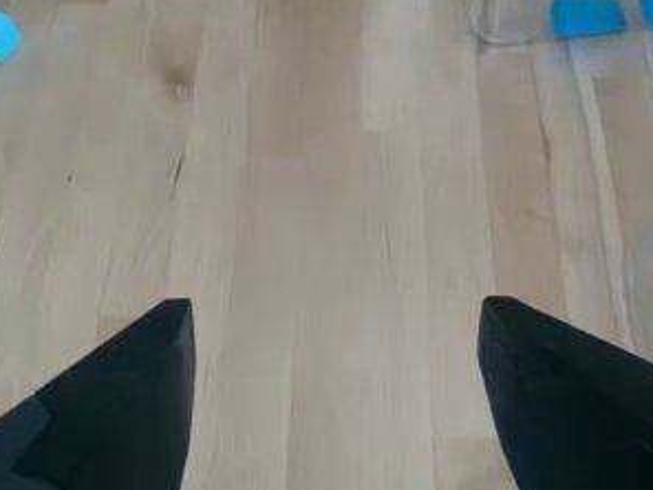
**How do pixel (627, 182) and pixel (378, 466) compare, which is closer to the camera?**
Pixel (378, 466) is closer to the camera.

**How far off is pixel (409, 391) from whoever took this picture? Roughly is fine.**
I'd estimate 20 inches.

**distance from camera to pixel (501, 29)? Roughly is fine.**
About 25 inches.

